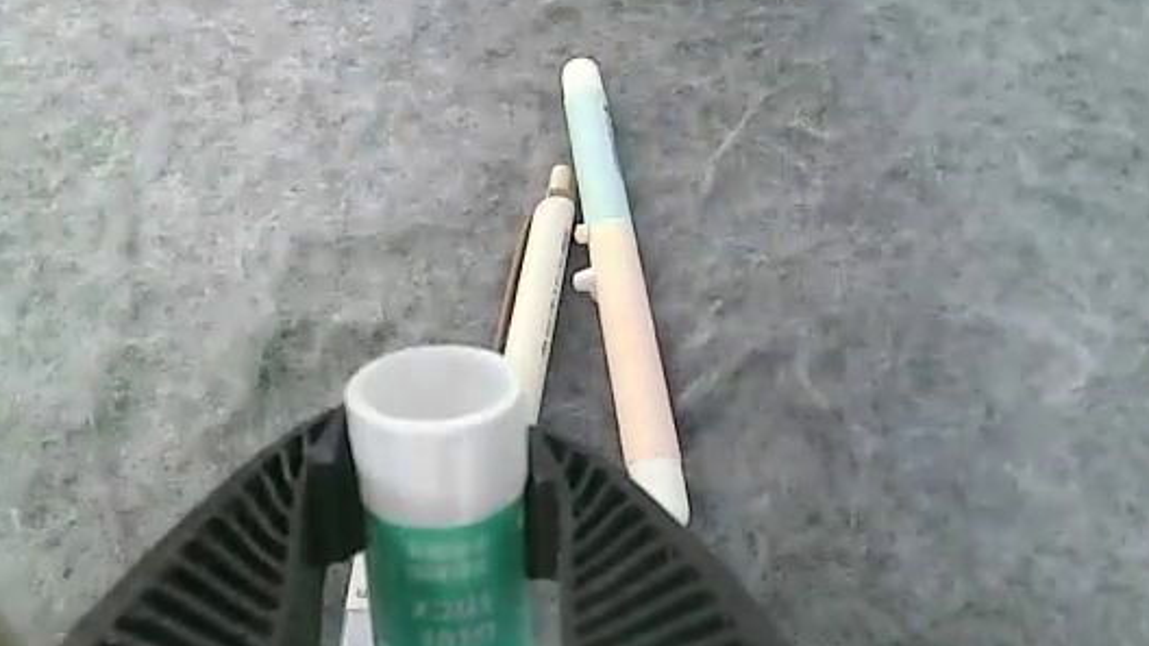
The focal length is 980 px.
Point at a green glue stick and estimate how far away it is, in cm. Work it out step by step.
Position in the image: (468, 399)
Edges: (367, 579), (526, 574)
Span in pixels = √((526 − 367)² + (579 − 574)²) = 159 px
Physical span ≈ 2.0 cm
Distance from the camera = focal length × physical span ÷ span in pixels = 980 × 2.0 ÷ 159 = 12.3 cm
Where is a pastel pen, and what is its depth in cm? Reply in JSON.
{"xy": [614, 279], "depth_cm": 23.2}
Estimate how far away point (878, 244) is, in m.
0.235
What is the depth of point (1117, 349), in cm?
20.9
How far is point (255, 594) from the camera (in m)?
0.099
